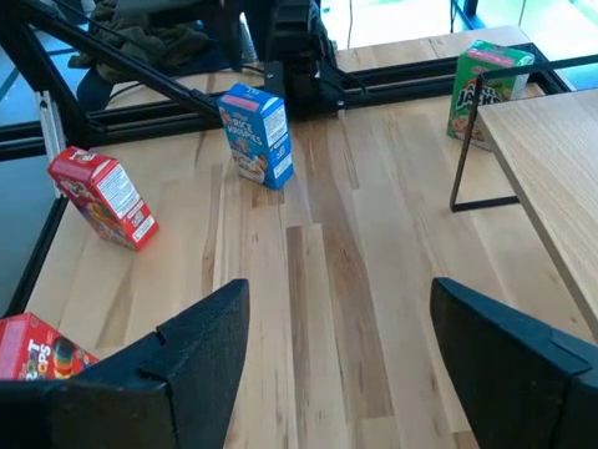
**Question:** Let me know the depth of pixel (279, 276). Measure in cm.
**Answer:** The camera is 46.3 cm from pixel (279, 276).

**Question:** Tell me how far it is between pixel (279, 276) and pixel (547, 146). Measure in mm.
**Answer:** Somewhere around 292 mm.

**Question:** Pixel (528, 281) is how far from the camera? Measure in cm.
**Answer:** Its depth is about 41.6 cm.

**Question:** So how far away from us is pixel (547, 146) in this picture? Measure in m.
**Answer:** The depth is 0.332 m.

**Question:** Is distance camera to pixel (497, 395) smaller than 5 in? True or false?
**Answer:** True

